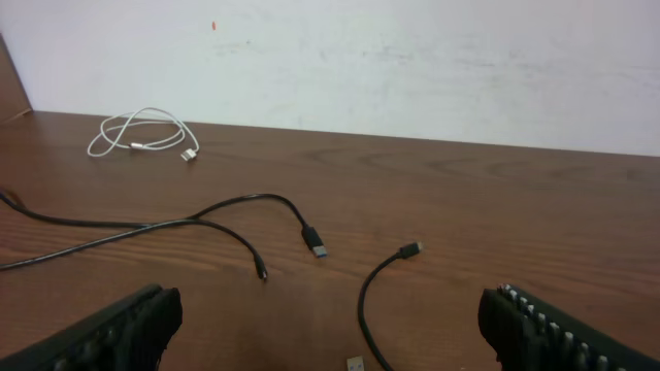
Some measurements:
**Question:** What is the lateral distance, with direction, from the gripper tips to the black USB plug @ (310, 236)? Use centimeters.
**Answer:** Should be 2.3 centimeters to the left.

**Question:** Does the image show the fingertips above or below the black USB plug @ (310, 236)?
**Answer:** The fingertips appear below the black USB plug @ (310, 236) in the image.

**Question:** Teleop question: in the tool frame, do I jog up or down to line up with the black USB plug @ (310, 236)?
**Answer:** The gripper should go down.

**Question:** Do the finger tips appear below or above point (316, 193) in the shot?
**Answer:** The finger tips appear below point (316, 193) in the shot.

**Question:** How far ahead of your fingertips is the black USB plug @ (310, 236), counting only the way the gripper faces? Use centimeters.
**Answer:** Roughly 22.7 centimeters ahead of the tips.

